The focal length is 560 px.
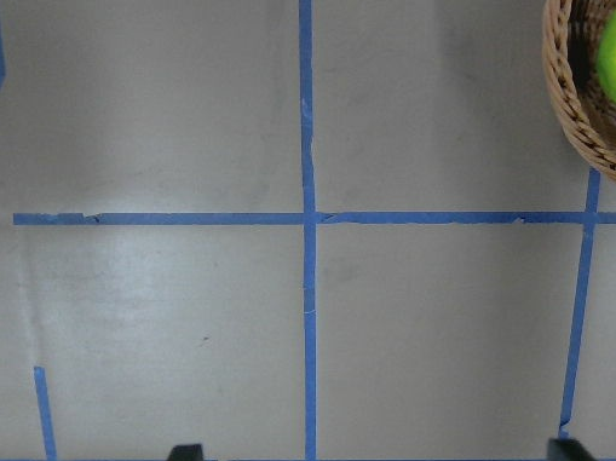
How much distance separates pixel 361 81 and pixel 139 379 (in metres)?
0.324

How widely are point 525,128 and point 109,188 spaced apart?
34.3cm

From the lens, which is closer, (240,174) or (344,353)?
(240,174)

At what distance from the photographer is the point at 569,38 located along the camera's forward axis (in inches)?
16.74

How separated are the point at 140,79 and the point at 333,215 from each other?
187 mm

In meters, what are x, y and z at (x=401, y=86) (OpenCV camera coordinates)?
(0.074, -0.114, 0.447)

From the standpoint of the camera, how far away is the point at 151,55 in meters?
0.449

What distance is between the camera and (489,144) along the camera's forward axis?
0.454 m

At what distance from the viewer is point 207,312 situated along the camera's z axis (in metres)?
0.494

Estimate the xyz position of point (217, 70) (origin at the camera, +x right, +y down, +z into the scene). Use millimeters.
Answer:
(-71, -125, 449)

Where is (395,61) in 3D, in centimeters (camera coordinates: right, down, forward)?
(6.8, -13.2, 44.3)

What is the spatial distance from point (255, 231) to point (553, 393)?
12.11 inches

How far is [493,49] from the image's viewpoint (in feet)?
1.438

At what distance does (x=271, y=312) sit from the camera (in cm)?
49.2

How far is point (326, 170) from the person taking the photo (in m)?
0.463

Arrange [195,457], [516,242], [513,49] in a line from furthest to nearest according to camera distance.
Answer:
[516,242] → [513,49] → [195,457]

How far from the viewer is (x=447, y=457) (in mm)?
519

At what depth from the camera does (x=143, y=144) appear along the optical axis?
0.464 meters

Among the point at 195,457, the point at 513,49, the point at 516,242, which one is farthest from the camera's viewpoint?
the point at 516,242

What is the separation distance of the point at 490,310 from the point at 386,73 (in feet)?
0.724

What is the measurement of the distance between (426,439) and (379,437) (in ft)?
0.145

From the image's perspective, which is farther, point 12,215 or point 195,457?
point 12,215
